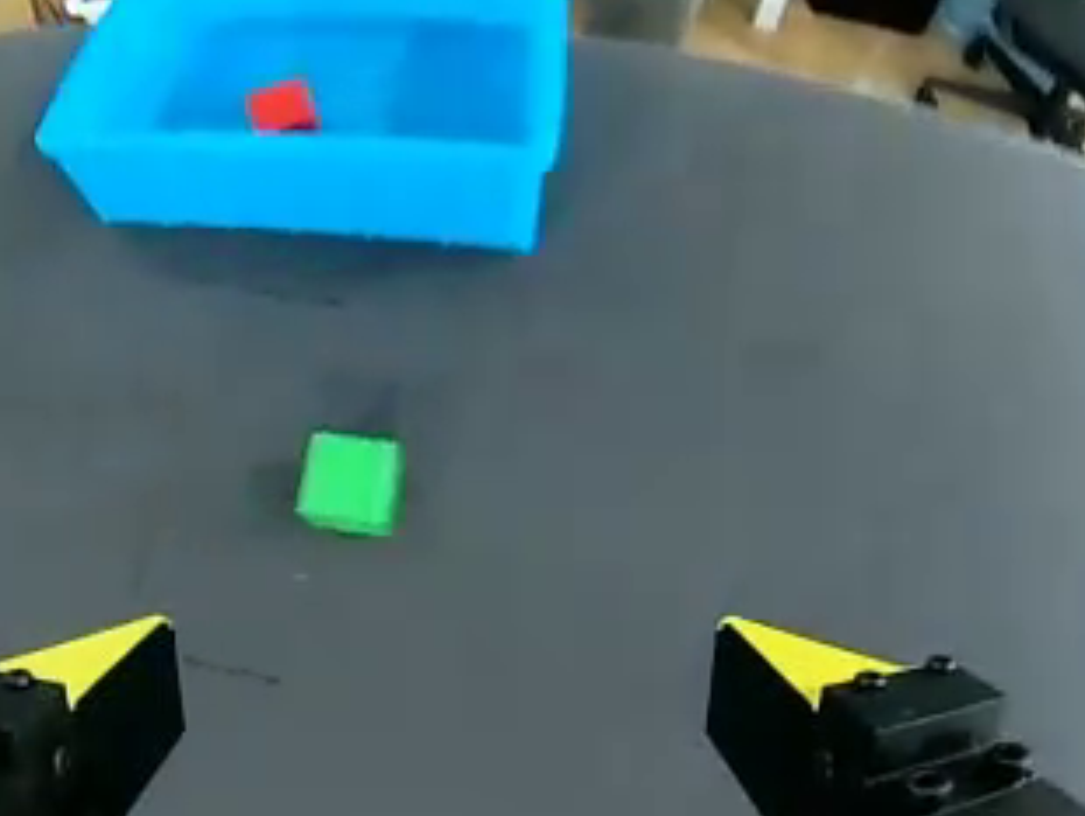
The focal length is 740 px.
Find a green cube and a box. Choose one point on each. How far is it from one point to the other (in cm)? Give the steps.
Green cube: pixel (348, 481), depth: about 25.5 cm
Box: pixel (292, 194), depth: about 29.9 cm
Difference across the image: about 11.8 cm
Depth difference = 29.9 - 25.5 = 4.4 cm
Distance = sqrt(difference across the image^2 + depth difference^2) = sqrt(11.8^2 + 4.4^2) = 12.6 cm
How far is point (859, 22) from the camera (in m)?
1.421
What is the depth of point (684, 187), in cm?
33.9
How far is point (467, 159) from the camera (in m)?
0.265
